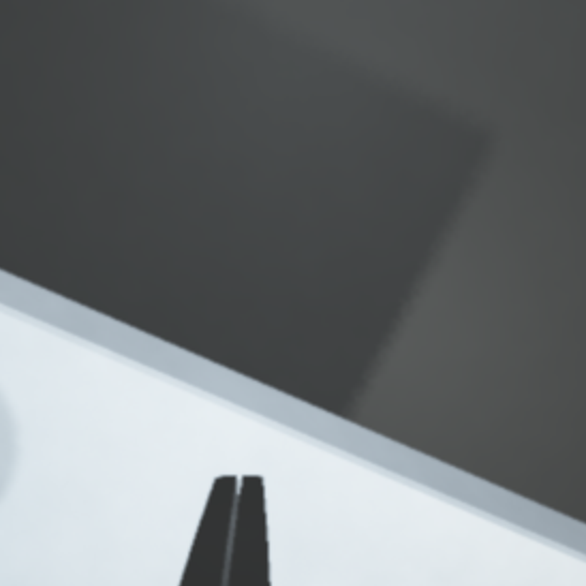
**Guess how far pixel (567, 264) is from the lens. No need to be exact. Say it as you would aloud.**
Eighty-five centimetres

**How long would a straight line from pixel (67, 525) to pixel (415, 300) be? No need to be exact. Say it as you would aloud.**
Seventy-five centimetres

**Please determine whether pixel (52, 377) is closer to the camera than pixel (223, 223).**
Yes

